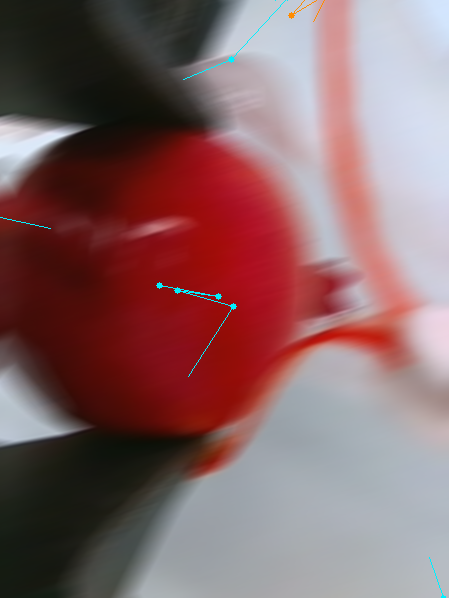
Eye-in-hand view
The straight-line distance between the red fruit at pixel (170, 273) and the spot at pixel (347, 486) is 24.6 cm.
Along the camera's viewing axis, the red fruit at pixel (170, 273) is 11.0 cm out.
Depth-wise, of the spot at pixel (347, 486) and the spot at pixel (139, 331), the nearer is the spot at pixel (139, 331).
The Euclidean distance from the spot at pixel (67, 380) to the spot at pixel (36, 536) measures 4.1 cm.
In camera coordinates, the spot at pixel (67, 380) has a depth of 11.7 cm.
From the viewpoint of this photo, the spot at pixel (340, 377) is 34.8 cm away.
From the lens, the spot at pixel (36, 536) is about 8.0 cm away.
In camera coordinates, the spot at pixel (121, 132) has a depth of 12.1 cm.
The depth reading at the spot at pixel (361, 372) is 35.5 cm.
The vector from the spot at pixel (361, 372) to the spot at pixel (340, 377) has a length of 1.5 cm.
